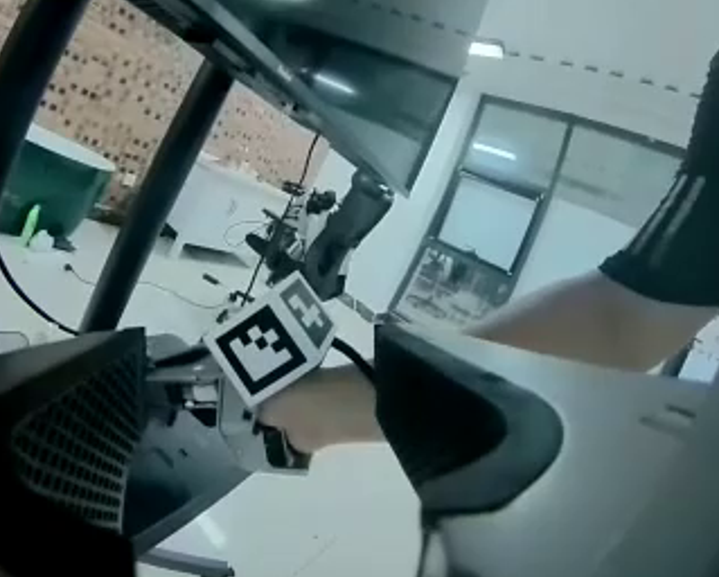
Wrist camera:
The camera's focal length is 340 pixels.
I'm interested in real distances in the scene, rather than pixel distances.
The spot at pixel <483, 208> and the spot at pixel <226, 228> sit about 2.54m from each other.
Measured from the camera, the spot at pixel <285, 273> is 1.89m away.
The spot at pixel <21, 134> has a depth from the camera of 0.17m.
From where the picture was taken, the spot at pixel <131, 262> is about 0.37m away.
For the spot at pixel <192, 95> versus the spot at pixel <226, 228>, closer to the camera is the spot at pixel <192, 95>.
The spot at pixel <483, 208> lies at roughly 3.51m from the camera.
